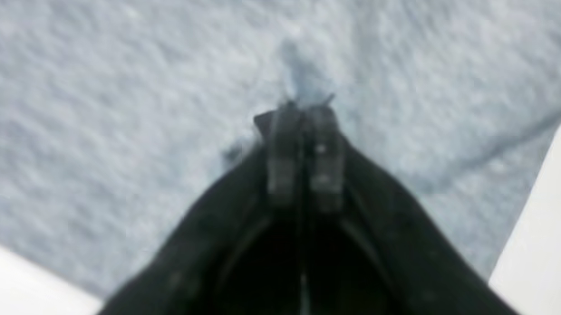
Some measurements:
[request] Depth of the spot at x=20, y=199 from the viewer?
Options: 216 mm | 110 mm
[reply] 110 mm
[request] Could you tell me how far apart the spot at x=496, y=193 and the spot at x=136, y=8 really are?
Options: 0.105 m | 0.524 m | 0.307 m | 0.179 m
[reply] 0.105 m
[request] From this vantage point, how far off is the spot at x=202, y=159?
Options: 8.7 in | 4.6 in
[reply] 4.6 in
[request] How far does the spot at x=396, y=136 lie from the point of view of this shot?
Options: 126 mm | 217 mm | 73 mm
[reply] 126 mm
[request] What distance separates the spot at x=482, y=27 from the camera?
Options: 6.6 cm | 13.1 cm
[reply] 13.1 cm
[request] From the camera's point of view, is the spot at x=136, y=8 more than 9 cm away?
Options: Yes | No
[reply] Yes
